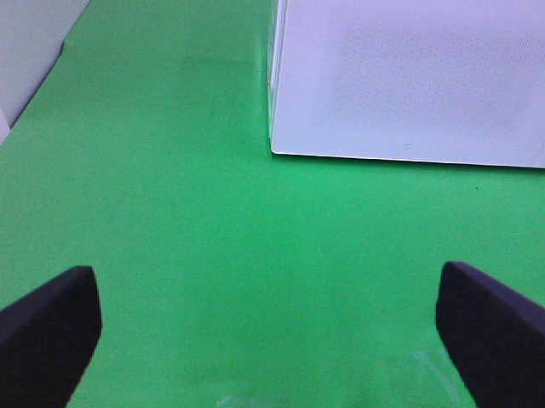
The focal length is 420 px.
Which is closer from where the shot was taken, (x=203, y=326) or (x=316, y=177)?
(x=203, y=326)

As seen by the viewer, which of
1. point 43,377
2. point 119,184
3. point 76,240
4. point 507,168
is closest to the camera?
point 43,377

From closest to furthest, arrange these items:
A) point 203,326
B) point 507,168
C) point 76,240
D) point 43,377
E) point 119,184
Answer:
point 43,377 < point 203,326 < point 76,240 < point 119,184 < point 507,168

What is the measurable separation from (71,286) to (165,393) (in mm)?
286

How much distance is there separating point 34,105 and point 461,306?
2.133ft

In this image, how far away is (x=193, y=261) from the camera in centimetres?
43.8

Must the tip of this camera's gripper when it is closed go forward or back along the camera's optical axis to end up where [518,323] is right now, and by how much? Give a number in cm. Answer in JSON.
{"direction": "back", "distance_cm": 3.3}

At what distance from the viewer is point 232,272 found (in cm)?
43.1

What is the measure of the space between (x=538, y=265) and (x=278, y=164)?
31.8 centimetres

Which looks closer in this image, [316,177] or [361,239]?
[361,239]

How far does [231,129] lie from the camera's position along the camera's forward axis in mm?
599

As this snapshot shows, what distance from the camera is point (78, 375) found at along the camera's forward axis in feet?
0.358

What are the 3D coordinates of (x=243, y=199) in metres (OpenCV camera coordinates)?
(-0.033, 0.017, 0.505)

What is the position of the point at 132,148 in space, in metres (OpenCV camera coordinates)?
(-0.183, -0.049, 0.558)

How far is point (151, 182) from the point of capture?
1.692ft

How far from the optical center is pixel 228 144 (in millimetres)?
576

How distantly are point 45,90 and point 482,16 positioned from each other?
1.944ft

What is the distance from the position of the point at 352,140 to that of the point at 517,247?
0.225 m

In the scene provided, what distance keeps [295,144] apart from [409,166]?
0.523ft

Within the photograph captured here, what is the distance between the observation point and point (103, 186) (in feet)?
1.656

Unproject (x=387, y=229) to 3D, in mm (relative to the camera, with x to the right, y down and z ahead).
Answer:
(134, 51, 487)

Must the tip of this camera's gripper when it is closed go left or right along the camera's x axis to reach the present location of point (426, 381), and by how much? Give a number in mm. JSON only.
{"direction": "right", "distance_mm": 134}

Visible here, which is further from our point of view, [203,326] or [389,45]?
[389,45]

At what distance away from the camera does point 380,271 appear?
0.445 m

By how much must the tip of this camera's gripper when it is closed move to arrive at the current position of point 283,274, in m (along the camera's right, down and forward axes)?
(0.014, 0.061, 0.313)

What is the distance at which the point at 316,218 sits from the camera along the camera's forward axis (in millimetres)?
493

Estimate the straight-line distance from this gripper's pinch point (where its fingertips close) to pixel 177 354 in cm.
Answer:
28.7
